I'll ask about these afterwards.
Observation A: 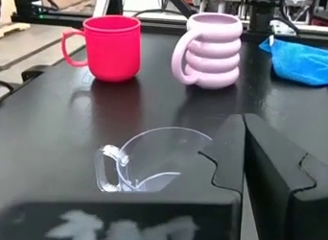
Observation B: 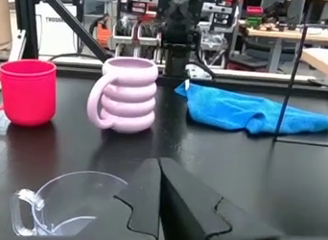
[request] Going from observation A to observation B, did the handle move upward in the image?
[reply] no
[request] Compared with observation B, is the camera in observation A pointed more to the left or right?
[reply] left
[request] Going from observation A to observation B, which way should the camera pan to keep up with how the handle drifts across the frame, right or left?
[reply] left
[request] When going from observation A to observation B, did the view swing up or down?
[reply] up
